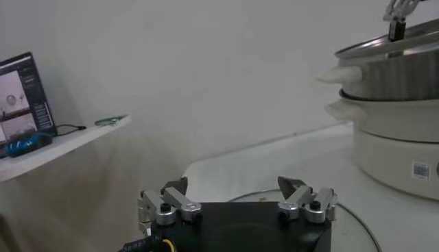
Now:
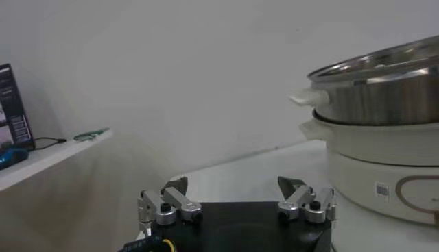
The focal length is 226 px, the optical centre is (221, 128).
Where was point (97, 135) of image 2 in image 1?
[117, 121]
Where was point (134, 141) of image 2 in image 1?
[151, 128]
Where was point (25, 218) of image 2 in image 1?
[49, 203]
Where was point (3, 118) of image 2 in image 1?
[27, 106]
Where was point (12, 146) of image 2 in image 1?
[37, 132]
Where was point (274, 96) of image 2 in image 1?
[293, 80]
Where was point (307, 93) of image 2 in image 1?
[336, 70]
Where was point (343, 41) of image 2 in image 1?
[369, 20]
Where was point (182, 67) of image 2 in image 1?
[199, 52]
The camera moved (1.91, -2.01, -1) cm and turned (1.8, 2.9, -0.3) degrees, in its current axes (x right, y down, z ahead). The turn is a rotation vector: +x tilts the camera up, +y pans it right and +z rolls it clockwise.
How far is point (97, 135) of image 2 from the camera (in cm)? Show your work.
In image 1: (117, 121)
Lens distortion: small
With the camera's turn undone = (117, 121) rotated by (-1.8, -2.9, 0.3) degrees = (103, 127)
Shift in y = 127 - 135 = -8 px, too small to triangulate
Estimated depth: about 54.2 cm
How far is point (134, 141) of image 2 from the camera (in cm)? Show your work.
In image 1: (151, 128)
Lens distortion: small
With the camera's turn undone = (151, 128) rotated by (-1.8, -2.9, 0.3) degrees = (138, 135)
Shift in y = 135 - 141 = -6 px, too small to triangulate
Estimated depth: about 74.3 cm
